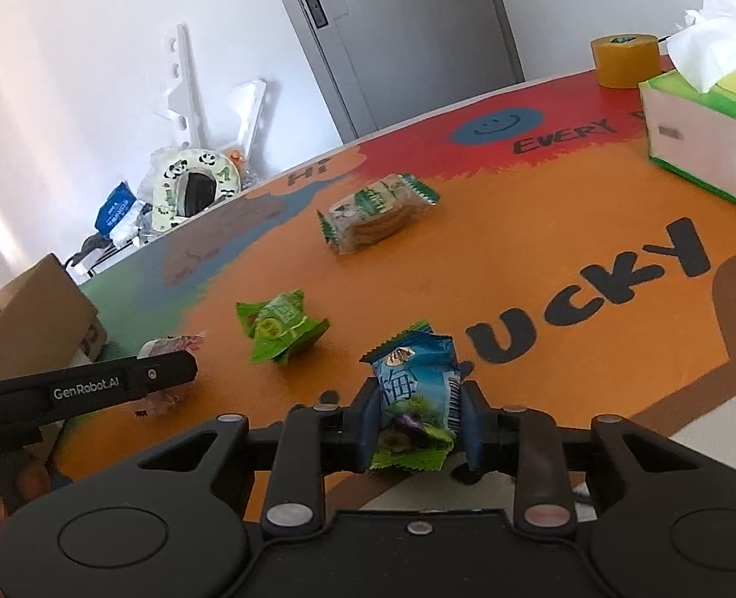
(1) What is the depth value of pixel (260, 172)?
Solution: 1.952 m.
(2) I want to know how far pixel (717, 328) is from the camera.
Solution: 0.143 m.
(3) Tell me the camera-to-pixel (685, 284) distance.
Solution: 0.168 m.
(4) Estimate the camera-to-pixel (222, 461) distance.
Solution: 0.076 m.
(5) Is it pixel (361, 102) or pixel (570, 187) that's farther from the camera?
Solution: Pixel (361, 102).
